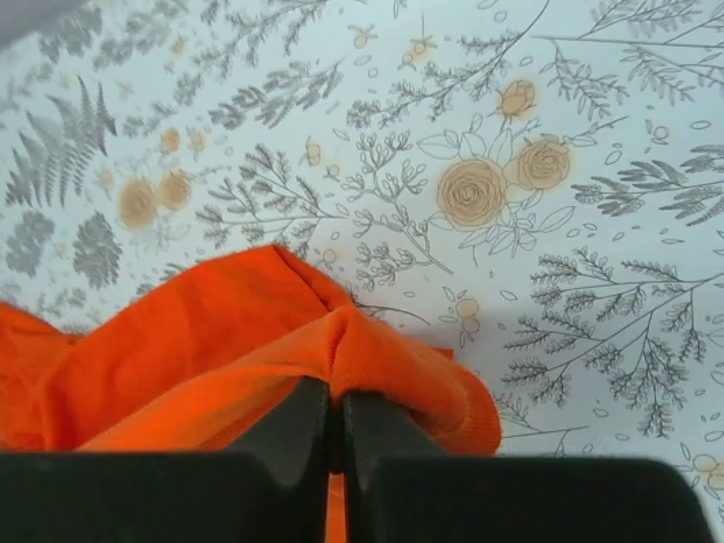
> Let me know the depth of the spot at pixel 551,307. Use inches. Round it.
The camera is separated from the spot at pixel 551,307 by 11 in.
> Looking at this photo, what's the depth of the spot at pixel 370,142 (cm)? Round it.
The range from the camera to the spot at pixel 370,142 is 33 cm.
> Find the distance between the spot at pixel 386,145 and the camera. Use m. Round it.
From where the picture was taken, the spot at pixel 386,145 is about 0.33 m away.
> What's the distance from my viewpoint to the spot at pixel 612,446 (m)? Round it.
Along the camera's viewing axis, the spot at pixel 612,446 is 0.28 m out.
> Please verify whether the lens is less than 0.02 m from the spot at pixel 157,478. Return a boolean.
false
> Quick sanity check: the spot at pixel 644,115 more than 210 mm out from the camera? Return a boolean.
true
